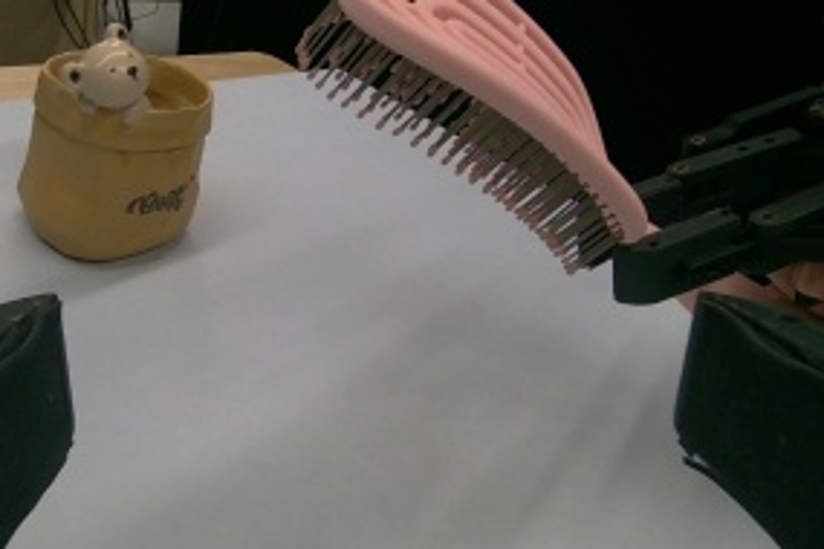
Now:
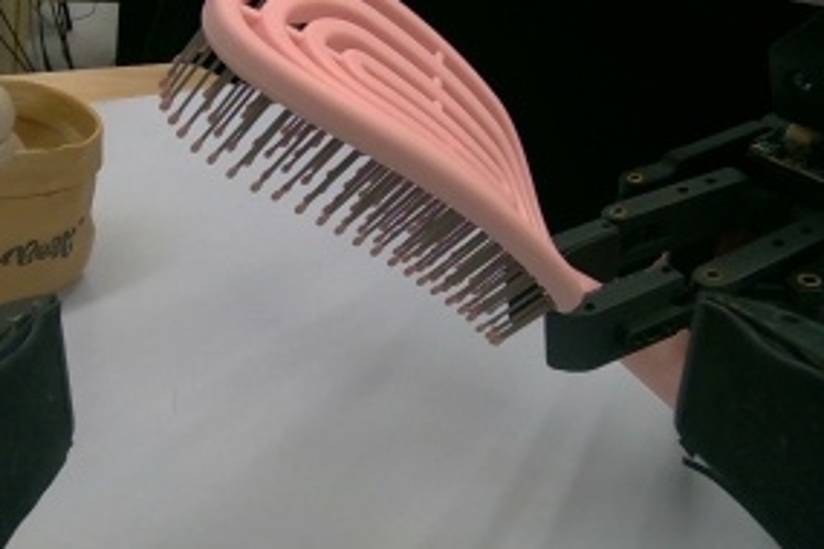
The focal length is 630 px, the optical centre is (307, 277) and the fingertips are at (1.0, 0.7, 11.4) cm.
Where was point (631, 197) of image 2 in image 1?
[693, 156]
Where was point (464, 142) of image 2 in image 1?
[545, 96]
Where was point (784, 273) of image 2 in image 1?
out of view
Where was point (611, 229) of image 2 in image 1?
[674, 183]
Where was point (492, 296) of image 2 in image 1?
[567, 227]
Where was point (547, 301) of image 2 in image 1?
[614, 233]
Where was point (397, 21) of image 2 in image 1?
out of view
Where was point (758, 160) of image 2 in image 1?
[816, 120]
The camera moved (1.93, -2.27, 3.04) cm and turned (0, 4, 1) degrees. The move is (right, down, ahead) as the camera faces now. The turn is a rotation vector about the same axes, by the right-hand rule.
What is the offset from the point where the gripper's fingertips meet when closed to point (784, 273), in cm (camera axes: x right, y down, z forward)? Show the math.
Match in image 1: out of view, so can't triangulate
Estimated depth ≈ 17.5 cm
Right of the camera ≈ 13.4 cm
Down from the camera ≈ -0.1 cm
From the fingertips = (right, down, depth) - fingertips = (13.4, -0.1, 17.5) - (1.0, 0.7, 11.4) = (12.4, -0.8, 6.1) cm
Between the fingers? no
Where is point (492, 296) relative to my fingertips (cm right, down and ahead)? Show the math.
Match in image 1: (567, 227)
Lens distortion: small
Corrected for the turn = (567, 227) rotated by (0, -4, -1) degrees = (516, 224)
Disparity in y = 224 - 296 = -72 px
Pixels from centre = 224 - 277 = -53 px
Depth = (focal length * move down - pixels from centre * move ahead) / disparity = (630 * (-2.27) - (-53) * 3.04) / (-72) = (-1430.1 - (-161.12)) / (-72) = -1268.98 / (-72) = 17.6 cm
Right of the camera = (x - centre x) * depth / focal length = (492 - 307) * 17.6 / 630 = 5.2 cm
Down from the camera = (y - centre y) * depth / focal length = (296 - 277) * 17.6 / 630 = 0.5 cm
From the fingertips = (right, down, depth) - fingertips = (5.2, 0.5, 17.6) - (1.0, 0.7, 11.4) = (4.2, -0.2, 6.2) cm
Between the fingers? no
